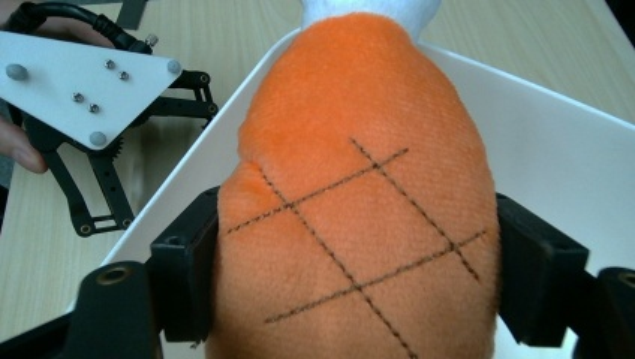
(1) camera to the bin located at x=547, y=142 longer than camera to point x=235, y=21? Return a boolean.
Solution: False
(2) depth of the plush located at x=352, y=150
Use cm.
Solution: Estimated at 6.9 centimeters.
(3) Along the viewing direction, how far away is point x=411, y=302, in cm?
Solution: Somewhere near 6.4 centimeters.
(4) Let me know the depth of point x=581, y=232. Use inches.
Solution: It's roughly 7.6 inches from the lens.
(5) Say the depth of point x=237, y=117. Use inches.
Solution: The camera is 5.4 inches from point x=237, y=117.
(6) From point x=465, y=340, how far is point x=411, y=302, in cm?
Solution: Close to 1.6 centimeters.
